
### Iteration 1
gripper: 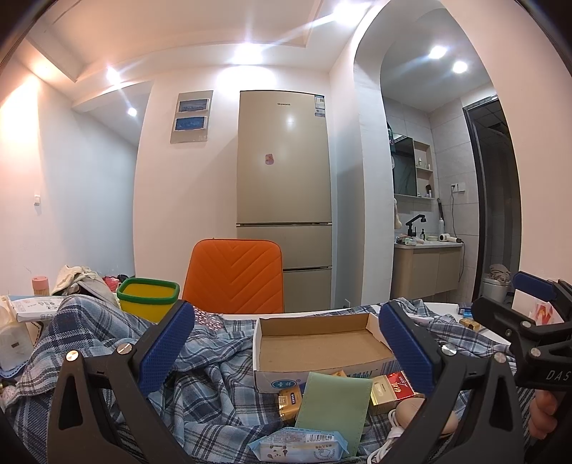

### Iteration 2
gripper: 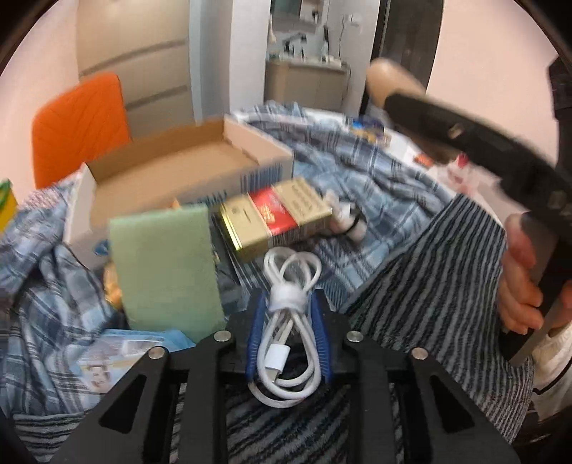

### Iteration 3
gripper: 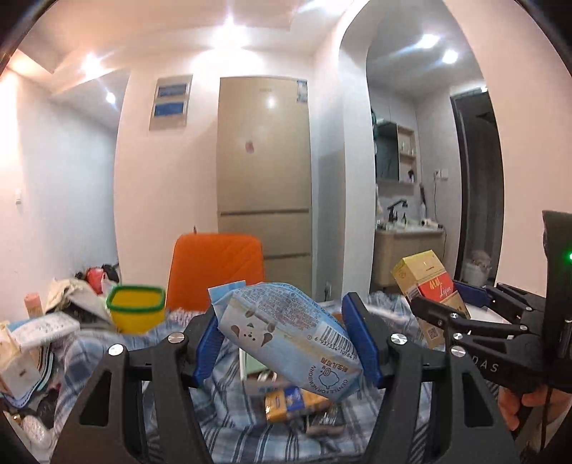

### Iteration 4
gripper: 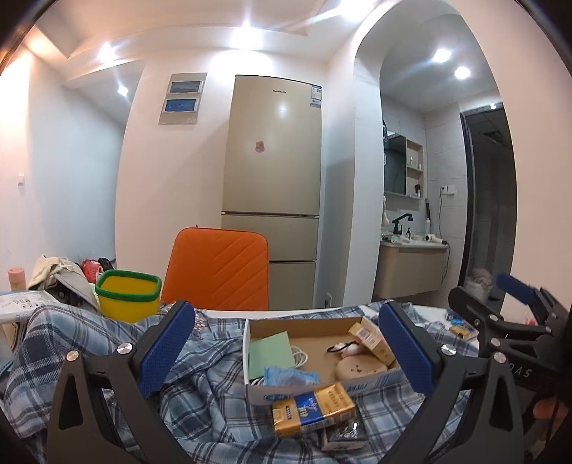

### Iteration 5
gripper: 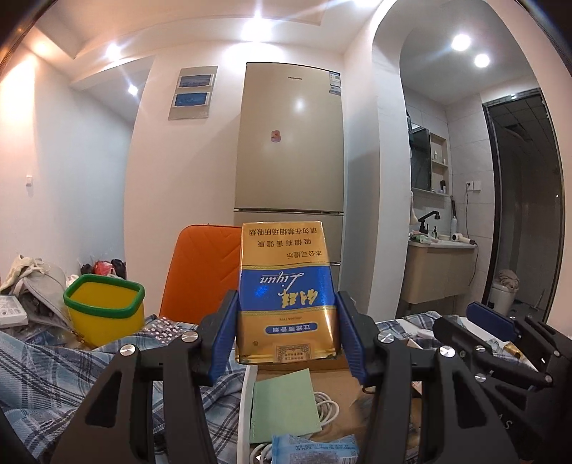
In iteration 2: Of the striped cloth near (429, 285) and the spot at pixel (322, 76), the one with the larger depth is the spot at pixel (322, 76).
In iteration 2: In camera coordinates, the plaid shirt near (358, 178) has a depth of 0.3m.
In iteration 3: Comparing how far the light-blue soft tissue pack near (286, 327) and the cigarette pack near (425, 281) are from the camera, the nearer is the light-blue soft tissue pack.
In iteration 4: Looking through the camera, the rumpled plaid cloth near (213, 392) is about 0.2m away.
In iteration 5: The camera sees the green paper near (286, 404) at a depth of 0.2m.
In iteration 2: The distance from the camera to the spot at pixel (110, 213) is 0.2m.
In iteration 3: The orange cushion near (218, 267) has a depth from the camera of 0.7m.
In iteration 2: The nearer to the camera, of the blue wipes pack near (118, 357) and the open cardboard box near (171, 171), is the blue wipes pack.
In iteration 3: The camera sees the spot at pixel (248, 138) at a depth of 1.1m.
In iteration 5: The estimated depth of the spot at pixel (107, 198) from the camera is 2.3m.
